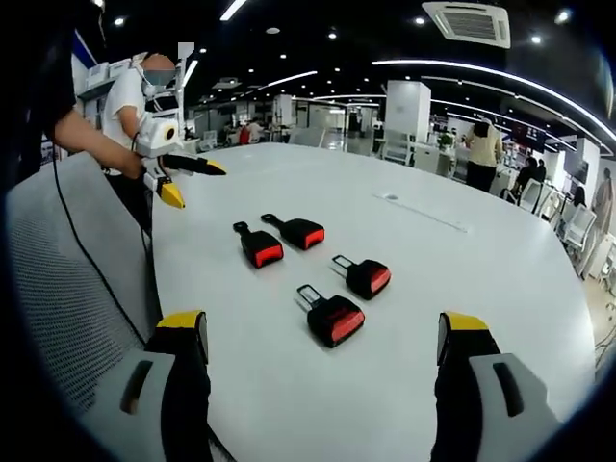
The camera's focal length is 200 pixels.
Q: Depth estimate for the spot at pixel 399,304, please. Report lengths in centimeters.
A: Around 26.5 cm
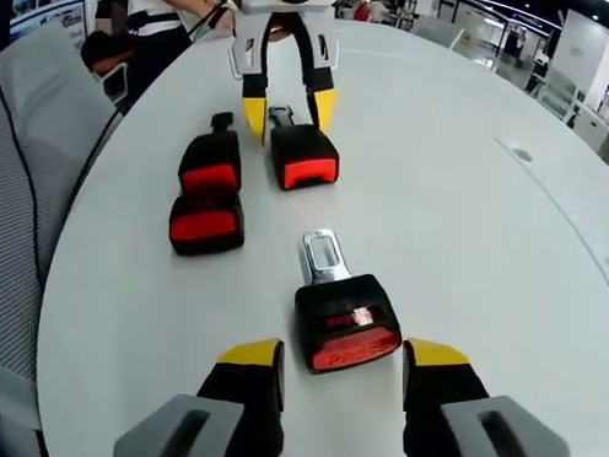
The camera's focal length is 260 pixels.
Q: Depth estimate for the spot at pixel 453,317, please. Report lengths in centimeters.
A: Around 14.8 cm
